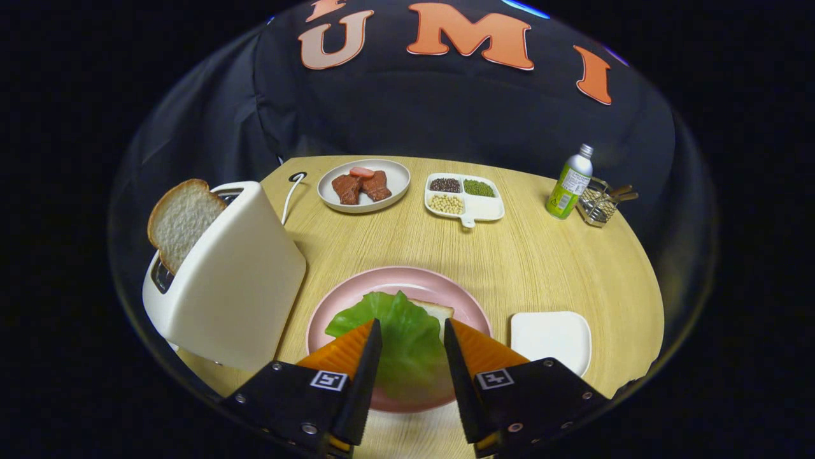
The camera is 25 cm above the table.
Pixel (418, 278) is 2 cm above the table.
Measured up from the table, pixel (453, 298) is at 2 cm.
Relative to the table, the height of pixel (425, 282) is 2 cm.
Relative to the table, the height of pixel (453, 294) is 2 cm.
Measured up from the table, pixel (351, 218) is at 0 cm.
